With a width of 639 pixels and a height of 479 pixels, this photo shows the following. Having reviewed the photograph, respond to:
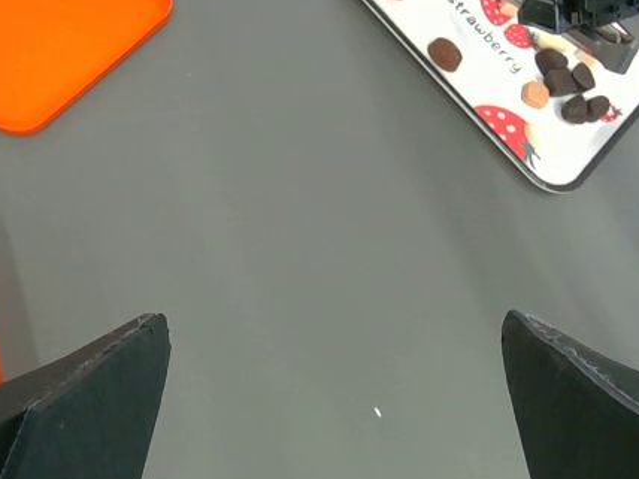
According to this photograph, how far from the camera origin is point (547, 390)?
0.116 meters

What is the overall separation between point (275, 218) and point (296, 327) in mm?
89

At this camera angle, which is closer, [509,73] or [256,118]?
[256,118]

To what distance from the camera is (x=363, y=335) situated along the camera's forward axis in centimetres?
46.2

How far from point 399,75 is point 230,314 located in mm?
284

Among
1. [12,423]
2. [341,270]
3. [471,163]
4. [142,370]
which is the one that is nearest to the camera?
[12,423]

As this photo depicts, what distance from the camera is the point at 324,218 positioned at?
48.5cm

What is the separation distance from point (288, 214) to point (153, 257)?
0.370ft

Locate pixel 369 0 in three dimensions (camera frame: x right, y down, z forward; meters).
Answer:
(0.049, -0.233, 0.572)

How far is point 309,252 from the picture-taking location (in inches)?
18.55

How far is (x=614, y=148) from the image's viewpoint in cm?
61.8

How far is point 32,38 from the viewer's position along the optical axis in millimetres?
458

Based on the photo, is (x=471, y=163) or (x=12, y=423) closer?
(x=12, y=423)

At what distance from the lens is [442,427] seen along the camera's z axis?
45.7 cm

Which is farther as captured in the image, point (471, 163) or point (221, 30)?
point (471, 163)

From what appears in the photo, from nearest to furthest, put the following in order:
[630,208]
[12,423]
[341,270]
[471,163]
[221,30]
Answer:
1. [12,423]
2. [341,270]
3. [221,30]
4. [471,163]
5. [630,208]

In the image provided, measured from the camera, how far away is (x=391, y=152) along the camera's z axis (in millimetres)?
527

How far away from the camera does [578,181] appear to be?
57.3 centimetres

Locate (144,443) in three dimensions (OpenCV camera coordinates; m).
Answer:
(-0.040, 0.046, 0.131)

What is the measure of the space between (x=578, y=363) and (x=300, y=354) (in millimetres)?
350

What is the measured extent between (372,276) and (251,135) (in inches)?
6.11

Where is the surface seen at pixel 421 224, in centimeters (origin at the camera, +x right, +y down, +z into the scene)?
(9.0, -1.3, 51.2)

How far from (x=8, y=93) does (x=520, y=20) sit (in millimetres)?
431
